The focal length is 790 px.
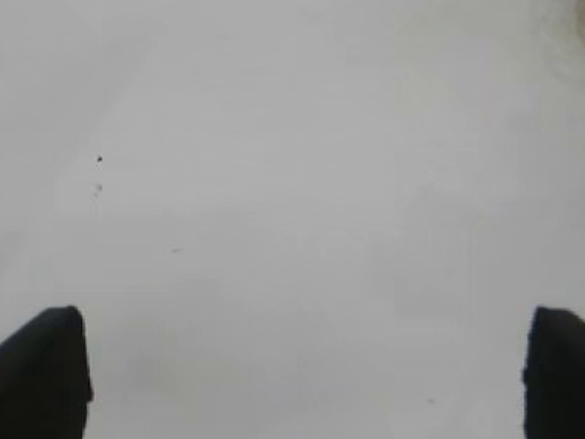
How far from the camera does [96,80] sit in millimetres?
450

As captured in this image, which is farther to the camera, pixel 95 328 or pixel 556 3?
pixel 556 3

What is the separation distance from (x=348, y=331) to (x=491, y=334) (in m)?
0.063

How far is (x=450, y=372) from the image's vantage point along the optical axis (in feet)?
1.111

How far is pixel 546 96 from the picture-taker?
0.427 m

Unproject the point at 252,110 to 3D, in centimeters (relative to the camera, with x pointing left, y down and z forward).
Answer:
(2.2, -6.0, 43.2)

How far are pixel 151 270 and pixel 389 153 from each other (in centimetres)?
13.5

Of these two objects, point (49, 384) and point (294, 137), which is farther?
point (294, 137)

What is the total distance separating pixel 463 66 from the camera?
17.42 inches

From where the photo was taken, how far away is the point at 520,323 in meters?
0.348

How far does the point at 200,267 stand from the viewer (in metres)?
0.377

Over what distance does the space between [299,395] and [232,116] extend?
0.164m

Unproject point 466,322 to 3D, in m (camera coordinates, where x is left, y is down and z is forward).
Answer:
(-0.078, 0.046, 0.351)

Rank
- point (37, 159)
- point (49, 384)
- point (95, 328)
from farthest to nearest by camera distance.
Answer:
point (37, 159) → point (95, 328) → point (49, 384)

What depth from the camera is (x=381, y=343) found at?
34.9 cm

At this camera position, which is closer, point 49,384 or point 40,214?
point 49,384

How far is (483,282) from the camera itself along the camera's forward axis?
1.187 feet

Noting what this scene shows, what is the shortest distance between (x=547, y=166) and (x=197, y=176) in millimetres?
179

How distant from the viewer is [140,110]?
43.5 centimetres

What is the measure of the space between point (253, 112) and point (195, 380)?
0.511 ft

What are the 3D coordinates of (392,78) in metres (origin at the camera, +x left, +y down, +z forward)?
(-0.056, -0.080, 0.440)

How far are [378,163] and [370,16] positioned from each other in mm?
114

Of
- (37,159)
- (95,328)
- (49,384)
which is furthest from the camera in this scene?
(37,159)
